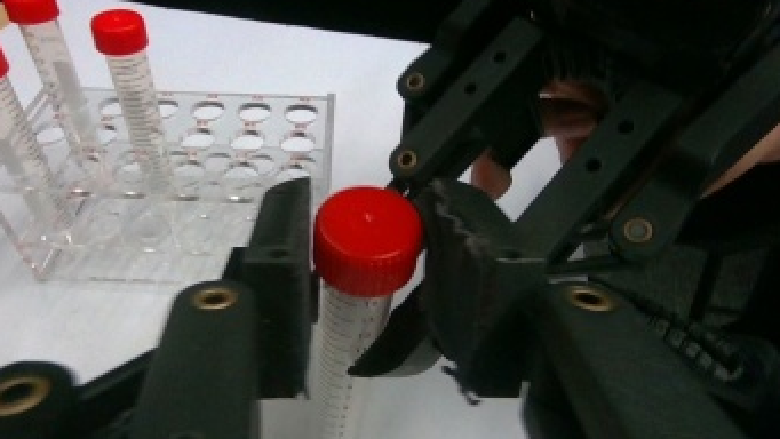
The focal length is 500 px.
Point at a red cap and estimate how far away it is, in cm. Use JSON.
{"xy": [367, 250], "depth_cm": 8.5}
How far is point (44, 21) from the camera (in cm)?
21.9
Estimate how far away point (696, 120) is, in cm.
9.7
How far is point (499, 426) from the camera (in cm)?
21.3
